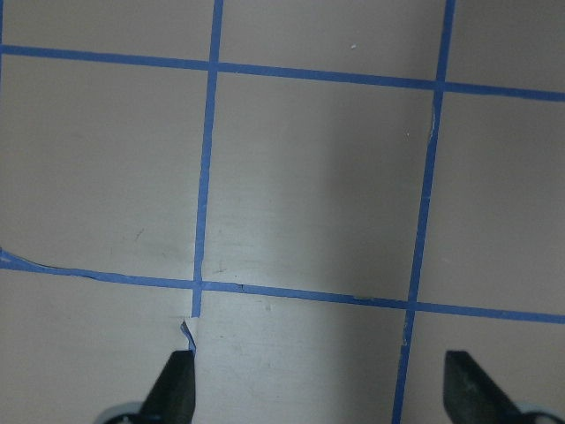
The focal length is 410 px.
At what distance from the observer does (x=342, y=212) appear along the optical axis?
1.487 feet

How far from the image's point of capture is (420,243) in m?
0.45

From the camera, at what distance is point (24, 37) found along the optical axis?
17.66 inches

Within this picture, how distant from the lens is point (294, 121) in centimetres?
44.6

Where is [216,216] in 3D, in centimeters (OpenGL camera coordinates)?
(-7.8, -0.6, -45.9)

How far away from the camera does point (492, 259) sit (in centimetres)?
45.2

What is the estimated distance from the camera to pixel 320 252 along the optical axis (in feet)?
1.50

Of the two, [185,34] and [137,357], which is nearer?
[185,34]

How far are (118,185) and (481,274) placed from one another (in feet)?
1.37

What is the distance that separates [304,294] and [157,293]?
0.552ft

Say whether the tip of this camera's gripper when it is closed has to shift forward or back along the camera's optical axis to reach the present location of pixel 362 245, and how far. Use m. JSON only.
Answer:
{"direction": "forward", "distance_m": 0.295}

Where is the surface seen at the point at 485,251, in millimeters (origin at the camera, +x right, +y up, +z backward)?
(221, -44, -451)

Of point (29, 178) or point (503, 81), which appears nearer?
point (503, 81)

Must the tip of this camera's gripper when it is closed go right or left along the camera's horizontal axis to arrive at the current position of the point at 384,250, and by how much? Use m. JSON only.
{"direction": "right", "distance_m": 0.097}

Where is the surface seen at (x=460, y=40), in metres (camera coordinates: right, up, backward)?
(0.184, 0.181, -0.432)

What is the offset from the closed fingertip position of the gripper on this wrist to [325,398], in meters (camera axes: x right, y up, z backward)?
(0.033, -0.159, -0.313)

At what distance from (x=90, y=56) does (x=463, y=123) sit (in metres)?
0.41

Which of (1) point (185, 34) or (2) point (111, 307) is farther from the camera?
(2) point (111, 307)

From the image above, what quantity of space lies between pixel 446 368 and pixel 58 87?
477mm

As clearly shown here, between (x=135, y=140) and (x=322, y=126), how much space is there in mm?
208

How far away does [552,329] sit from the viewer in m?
0.46

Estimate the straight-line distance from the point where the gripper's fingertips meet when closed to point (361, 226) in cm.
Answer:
30.5

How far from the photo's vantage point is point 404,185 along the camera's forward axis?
44.8cm

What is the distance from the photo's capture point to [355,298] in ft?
1.51

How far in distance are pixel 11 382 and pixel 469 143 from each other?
1.959ft
